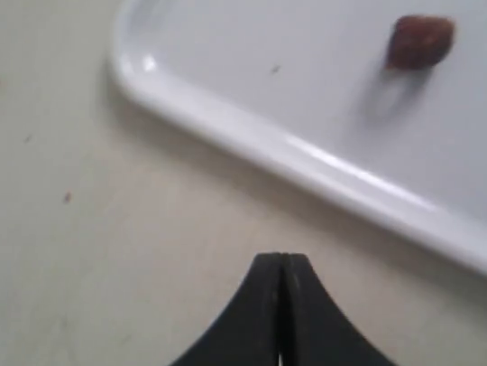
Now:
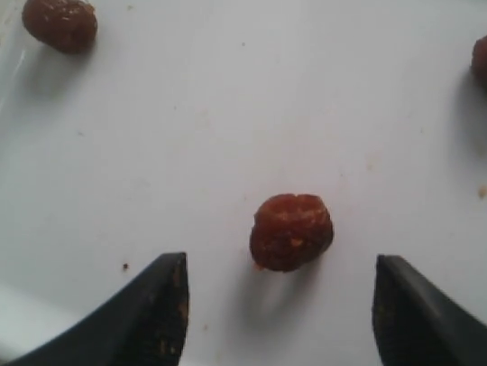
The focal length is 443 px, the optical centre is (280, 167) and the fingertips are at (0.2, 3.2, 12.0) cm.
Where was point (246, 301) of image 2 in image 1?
[368, 101]
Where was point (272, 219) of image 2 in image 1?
[414, 21]
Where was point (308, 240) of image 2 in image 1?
[437, 42]
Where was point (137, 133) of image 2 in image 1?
out of view
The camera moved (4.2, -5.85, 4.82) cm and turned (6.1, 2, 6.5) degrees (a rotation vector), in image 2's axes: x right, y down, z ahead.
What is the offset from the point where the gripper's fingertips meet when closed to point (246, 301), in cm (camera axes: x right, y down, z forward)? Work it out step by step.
Same point in image 1: (368, 101)
Lens distortion: small
Corrected for the turn = (368, 101) rotated by (-6.1, -2, -6.5) degrees = (346, 140)
Disparity in y = 140 - 301 = -161 px
Pixels from centre = 140 - 167 = -27 px
Depth = (focal length * move down - pixels from centre * move ahead) / disparity = (443 * (-5.85) - (-27) * 4.82) / (-161) = (-2591.55 - (-130.14)) / (-161) = -2461.41 / (-161) = 15.3 cm
Right of the camera = (x - centre x) * depth / focal length = (246 - 280) * 15.3 / 443 = -1.2 cm
Down from the camera = (y - centre y) * depth / focal length = (301 - 167) * 15.3 / 443 = 4.6 cm
Offset = (right, down, depth) - fingertips = (-1.2, 4.6, 15.3) - (0.2, 3.2, 12.0) = (-1.4, 1.4, 3.3) cm
Between the fingers? no
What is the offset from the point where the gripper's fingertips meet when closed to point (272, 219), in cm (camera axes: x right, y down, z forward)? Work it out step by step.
Same point in image 1: (414, 21)
Lens distortion: small
Corrected for the turn = (414, 21) rotated by (-6.1, -2, -6.5) degrees = (380, 60)
Disparity in y = 60 - 219 = -159 px
Pixels from centre = 60 - 167 = -107 px
Depth = (focal length * move down - pixels from centre * move ahead) / disparity = (443 * (-5.85) - (-107) * 4.82) / (-159) = (-2591.55 - (-515.74)) / (-159) = -2075.81 / (-159) = 13.1 cm
Right of the camera = (x - centre x) * depth / focal length = (272 - 280) * 13.1 / 443 = -0.2 cm
Down from the camera = (y - centre y) * depth / focal length = (219 - 167) * 13.1 / 443 = 1.5 cm
Offset = (right, down, depth) - fingertips = (-0.2, 1.5, 13.1) - (0.2, 3.2, 12.0) = (-0.4, -1.7, 1.1) cm
Between the fingers? no
